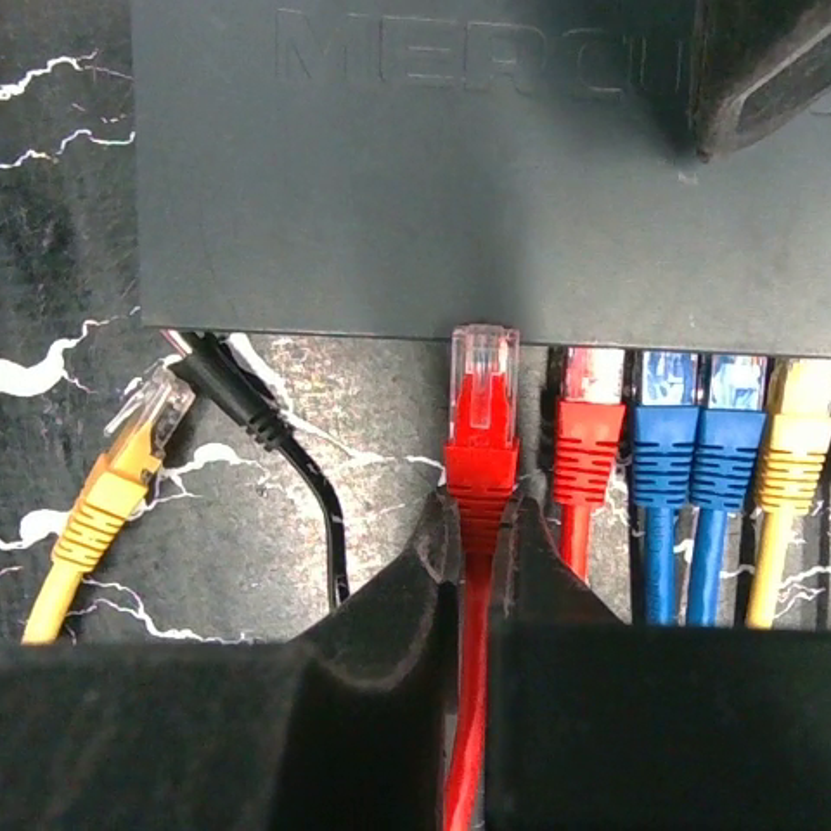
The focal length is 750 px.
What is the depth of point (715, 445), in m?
0.153
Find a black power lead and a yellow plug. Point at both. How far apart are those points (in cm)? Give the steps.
Black power lead: pixel (206, 367), depth ≈ 15.7 cm
Yellow plug: pixel (804, 380), depth ≈ 15.2 cm
Gap across the image ≈ 12.3 cm
Depth gap = 15.7 − 15.2 = 0.5 cm
Straight-line distance = √(gap across the image² + depth gap²) = √(12.3² + 0.5²) = 12.3 cm
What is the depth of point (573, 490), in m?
0.152
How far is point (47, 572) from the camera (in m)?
0.167
